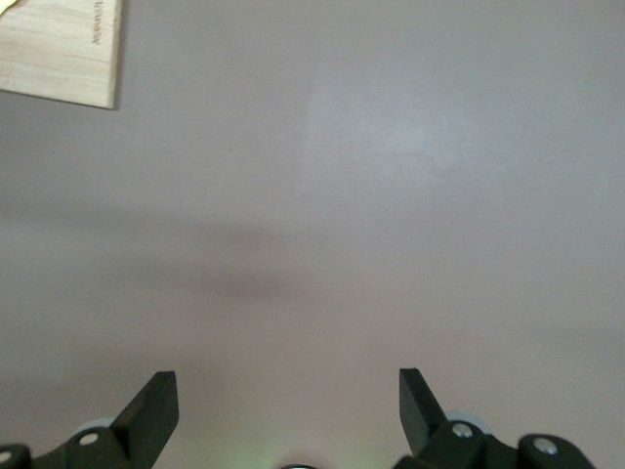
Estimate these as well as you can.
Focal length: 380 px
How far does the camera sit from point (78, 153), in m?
0.586 m.
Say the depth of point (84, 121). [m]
0.578 m.
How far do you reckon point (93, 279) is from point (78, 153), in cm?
20.4 cm.
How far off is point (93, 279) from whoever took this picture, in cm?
61.9 cm.
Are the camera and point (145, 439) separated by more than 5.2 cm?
Yes.
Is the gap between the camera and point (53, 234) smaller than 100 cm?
Yes.
